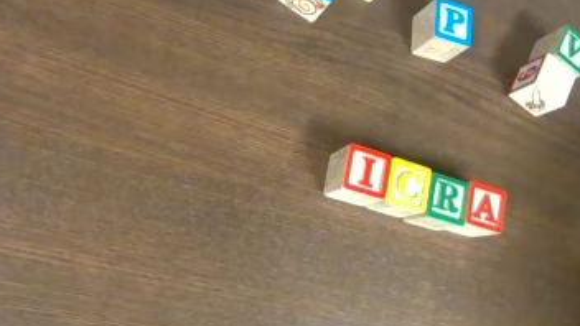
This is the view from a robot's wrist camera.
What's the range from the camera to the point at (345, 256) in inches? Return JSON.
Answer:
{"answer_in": 13.7}
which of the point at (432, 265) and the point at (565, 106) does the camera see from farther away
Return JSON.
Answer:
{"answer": "point at (565, 106)"}
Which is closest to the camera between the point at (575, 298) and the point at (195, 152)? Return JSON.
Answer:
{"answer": "point at (195, 152)"}
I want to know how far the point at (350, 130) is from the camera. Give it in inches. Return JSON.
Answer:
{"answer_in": 14.5}
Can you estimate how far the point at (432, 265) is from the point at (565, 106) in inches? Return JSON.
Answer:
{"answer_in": 7.4}
